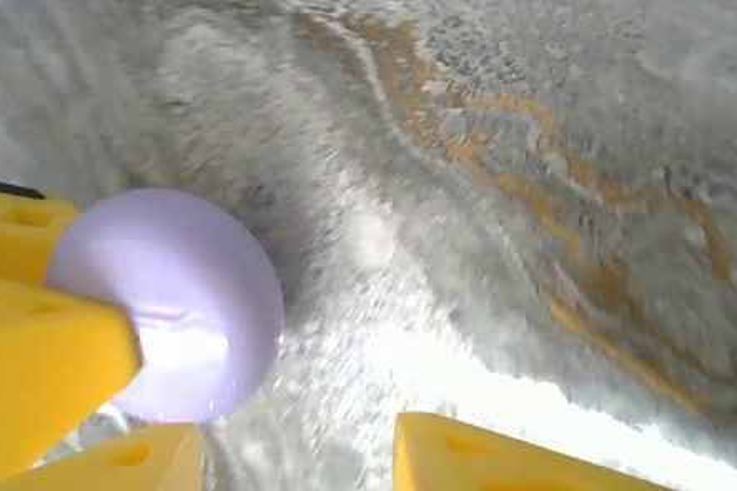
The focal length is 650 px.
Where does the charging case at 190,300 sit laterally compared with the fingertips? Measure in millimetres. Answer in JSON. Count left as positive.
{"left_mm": 18}
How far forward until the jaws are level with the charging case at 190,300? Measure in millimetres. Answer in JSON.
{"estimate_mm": 28}
